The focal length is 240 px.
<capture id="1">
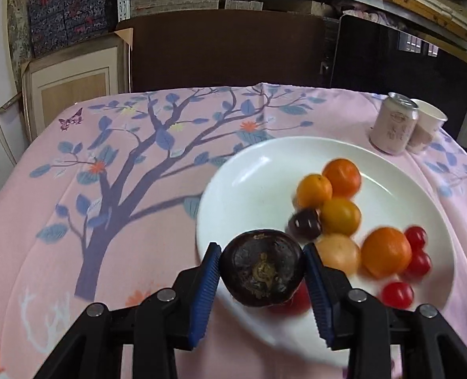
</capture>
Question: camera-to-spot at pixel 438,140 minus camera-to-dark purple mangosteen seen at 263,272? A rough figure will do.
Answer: ~25 centimeters

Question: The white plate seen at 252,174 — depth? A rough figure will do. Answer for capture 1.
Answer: ~26 centimeters

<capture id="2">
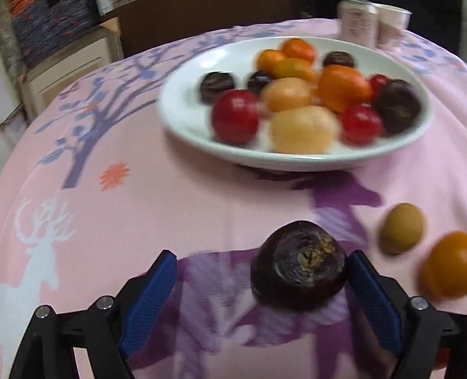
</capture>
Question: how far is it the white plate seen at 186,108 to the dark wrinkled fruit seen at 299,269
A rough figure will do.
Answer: ~18 centimeters

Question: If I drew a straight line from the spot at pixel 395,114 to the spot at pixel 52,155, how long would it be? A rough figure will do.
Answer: ~37 centimeters

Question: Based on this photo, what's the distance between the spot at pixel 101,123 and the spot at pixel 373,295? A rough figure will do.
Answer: ~32 centimeters

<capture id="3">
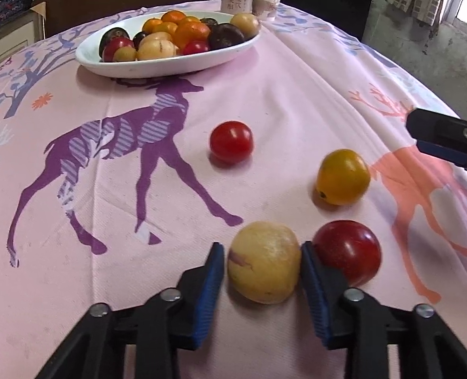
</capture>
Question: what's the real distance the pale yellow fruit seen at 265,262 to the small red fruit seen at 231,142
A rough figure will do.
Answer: ~9 centimeters

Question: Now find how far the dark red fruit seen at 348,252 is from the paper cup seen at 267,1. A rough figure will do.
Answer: ~52 centimeters

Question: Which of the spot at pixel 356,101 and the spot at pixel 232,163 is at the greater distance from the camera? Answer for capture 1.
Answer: the spot at pixel 356,101

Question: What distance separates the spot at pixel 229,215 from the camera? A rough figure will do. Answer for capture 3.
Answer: ~15 centimeters

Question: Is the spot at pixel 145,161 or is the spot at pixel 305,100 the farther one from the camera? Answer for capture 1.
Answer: the spot at pixel 305,100

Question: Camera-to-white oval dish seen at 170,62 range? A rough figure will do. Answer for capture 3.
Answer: ~20 centimeters

